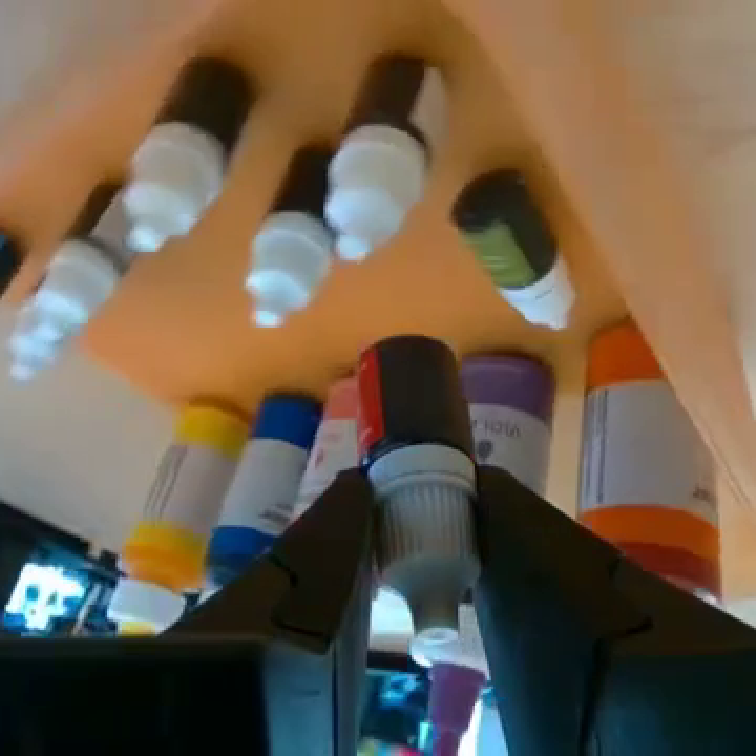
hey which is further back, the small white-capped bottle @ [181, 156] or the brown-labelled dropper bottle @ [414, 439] The small white-capped bottle is the more distant one.
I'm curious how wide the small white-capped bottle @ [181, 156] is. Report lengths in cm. Somewhere near 1.8 cm.
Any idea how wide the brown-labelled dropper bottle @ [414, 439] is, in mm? Approximately 14 mm.
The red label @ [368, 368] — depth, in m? I'd estimate 0.110 m.
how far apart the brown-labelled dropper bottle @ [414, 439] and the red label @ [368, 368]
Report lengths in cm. Estimated: 1.9 cm.
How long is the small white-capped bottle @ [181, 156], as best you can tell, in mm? Maybe 48 mm.
